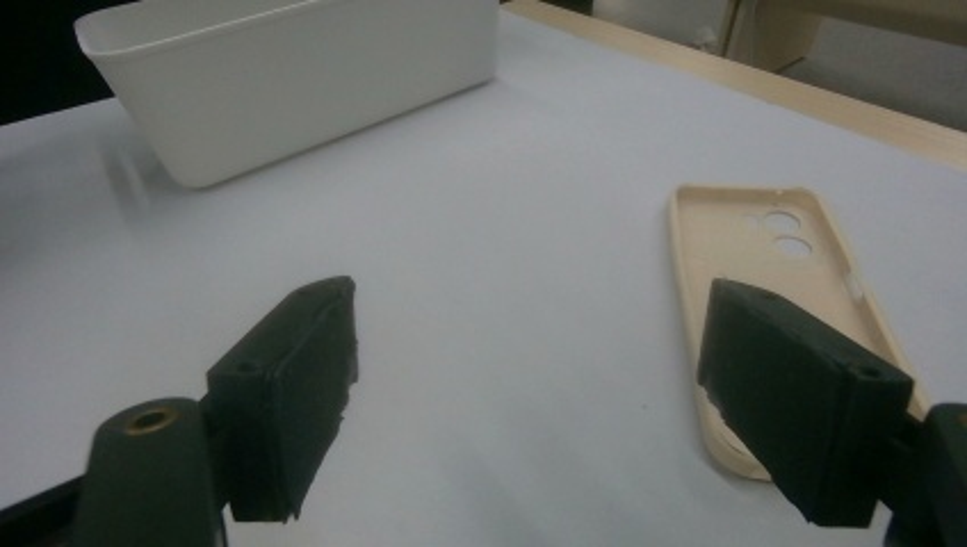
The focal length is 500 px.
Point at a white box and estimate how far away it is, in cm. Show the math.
Position in the image: (247, 78)
Edges: (115, 93), (452, 93)
Size in the image = 452 − 115 = 337 px
Physical size ≈ 22.1 cm
Depth = focal length × physical size / size in the image = 500 × 22.1 / 337 = 32.8 cm
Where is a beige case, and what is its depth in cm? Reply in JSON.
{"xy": [756, 235], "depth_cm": 26.2}
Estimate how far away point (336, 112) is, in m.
0.35
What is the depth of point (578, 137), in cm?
34.6
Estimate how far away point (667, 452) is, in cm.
18.5
